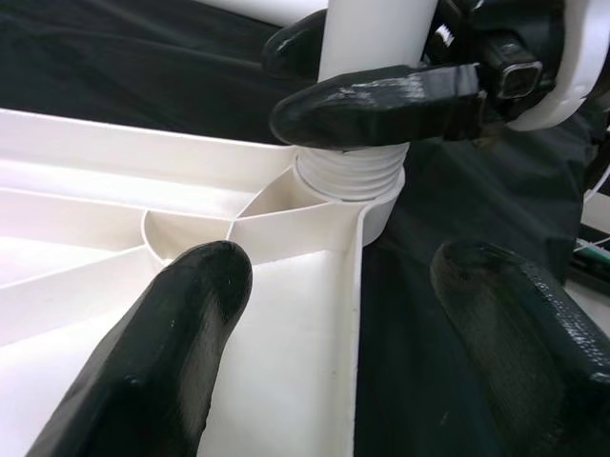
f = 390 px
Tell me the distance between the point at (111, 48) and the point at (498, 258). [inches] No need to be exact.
Approximately 16 inches

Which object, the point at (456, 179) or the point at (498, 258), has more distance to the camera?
The point at (456, 179)

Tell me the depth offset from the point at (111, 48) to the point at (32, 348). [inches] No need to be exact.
Approximately -8 inches

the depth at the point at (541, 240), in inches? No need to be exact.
Approximately 10 inches

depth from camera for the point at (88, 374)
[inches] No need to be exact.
Approximately 2 inches

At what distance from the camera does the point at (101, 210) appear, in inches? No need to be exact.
Approximately 7 inches

